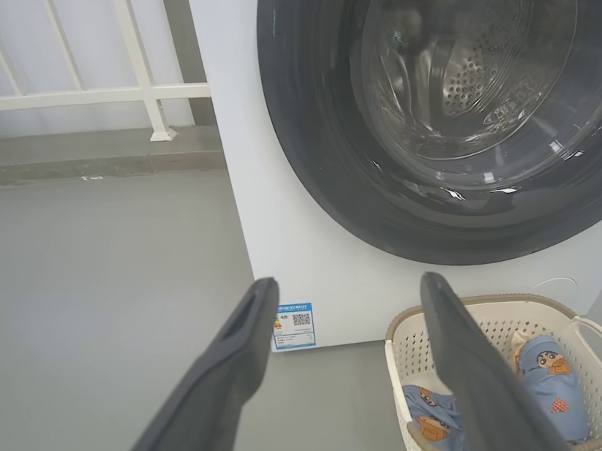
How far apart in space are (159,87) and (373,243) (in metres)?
0.896

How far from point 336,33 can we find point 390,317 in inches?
16.21

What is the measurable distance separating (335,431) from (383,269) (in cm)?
23.7

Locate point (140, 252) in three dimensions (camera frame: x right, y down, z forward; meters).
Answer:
(-0.360, 0.062, 0.893)

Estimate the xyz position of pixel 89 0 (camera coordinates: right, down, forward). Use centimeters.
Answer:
(-52.2, -56.1, 96.0)

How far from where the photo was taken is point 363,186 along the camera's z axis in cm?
40.1

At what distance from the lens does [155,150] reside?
1.157 meters

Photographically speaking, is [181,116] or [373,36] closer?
[373,36]

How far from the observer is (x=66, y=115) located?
1.208 metres

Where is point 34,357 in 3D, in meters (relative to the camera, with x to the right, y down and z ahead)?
(-0.445, 0.223, 0.674)

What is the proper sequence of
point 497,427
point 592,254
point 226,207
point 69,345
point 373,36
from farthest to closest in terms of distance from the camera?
1. point 226,207
2. point 69,345
3. point 592,254
4. point 373,36
5. point 497,427

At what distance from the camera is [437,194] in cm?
42.2

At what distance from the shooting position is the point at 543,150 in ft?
1.344

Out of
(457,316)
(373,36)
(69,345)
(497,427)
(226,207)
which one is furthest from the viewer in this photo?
(226,207)

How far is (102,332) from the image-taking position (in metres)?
0.706

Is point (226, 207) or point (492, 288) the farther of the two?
point (226, 207)

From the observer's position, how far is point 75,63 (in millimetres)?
1050

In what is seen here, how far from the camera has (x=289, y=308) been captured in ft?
1.761

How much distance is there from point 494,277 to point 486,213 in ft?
0.517

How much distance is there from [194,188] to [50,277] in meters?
0.412

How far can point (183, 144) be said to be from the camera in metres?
1.172

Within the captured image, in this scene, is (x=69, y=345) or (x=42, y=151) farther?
(x=42, y=151)

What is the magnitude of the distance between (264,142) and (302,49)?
0.349 feet
